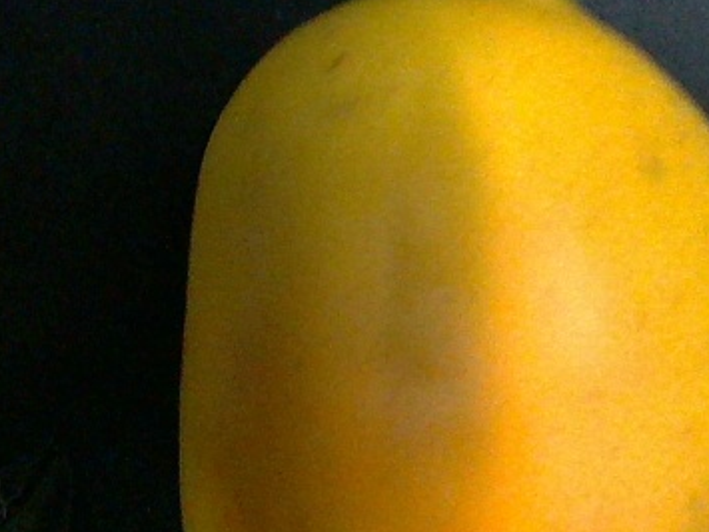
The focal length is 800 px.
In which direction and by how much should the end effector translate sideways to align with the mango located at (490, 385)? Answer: 0.4 cm to the right
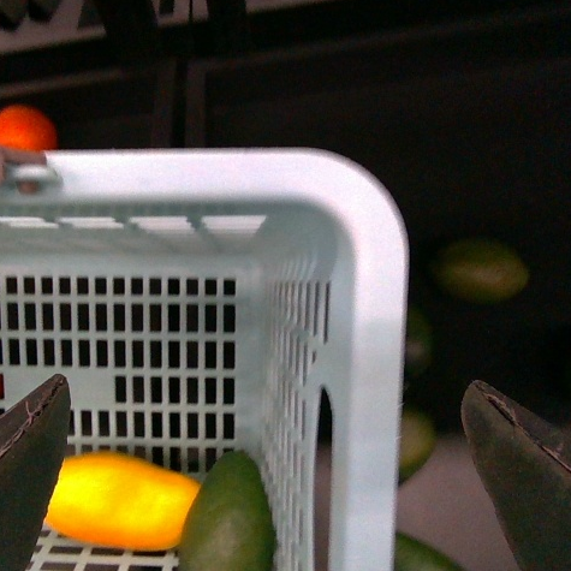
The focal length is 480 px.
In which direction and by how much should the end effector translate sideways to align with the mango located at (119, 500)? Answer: 8.0 cm to the left
